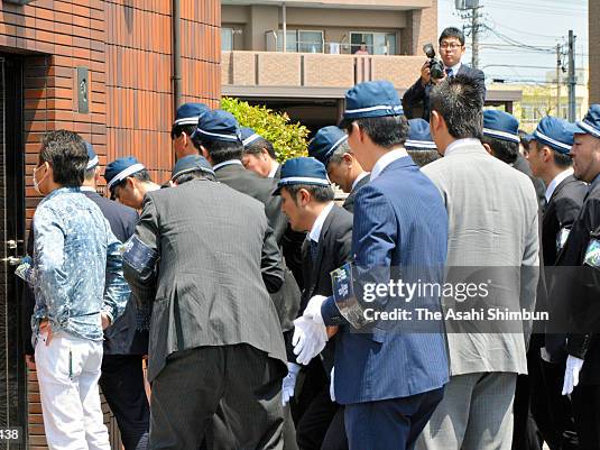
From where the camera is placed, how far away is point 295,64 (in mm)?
40407

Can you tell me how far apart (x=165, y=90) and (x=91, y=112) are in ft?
4.39

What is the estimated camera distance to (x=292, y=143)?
2452 centimetres

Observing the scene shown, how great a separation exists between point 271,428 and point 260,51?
37.9 metres

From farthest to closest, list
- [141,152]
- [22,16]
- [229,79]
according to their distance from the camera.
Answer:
[229,79] → [141,152] → [22,16]

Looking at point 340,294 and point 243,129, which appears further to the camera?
point 243,129

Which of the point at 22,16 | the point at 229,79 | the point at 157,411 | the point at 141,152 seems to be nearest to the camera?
the point at 157,411

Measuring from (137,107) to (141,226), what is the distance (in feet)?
12.5

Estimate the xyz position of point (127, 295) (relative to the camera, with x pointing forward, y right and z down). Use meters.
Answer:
(6.51, -1.01, 0.41)

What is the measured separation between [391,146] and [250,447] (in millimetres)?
1683

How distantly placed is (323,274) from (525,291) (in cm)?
102

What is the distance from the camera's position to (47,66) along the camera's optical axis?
7.53m

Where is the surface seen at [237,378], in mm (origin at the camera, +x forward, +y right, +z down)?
(5138, -290, 710)

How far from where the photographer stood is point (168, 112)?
30.3 feet

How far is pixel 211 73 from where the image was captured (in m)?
9.75

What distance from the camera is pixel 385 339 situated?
4.35 m

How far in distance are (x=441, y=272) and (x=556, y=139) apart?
302 cm

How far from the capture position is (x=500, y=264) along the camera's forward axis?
4908mm

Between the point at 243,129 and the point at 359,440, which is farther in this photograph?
the point at 243,129

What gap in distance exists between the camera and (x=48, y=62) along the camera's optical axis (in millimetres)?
7521

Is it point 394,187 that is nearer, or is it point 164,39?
point 394,187

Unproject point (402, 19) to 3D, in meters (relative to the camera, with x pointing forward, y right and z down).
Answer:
(44.51, 4.08, -8.21)

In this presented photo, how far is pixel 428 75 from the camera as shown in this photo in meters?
8.46
